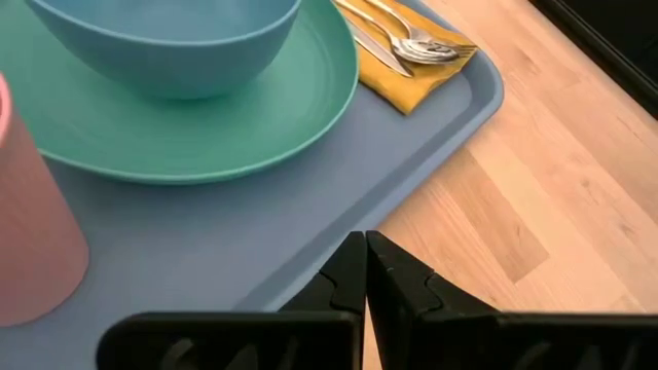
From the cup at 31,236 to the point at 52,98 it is 0.12 m.
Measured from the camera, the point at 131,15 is 0.23 m away.
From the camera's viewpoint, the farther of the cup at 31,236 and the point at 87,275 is the point at 87,275.
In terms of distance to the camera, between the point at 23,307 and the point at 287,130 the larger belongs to the point at 287,130.
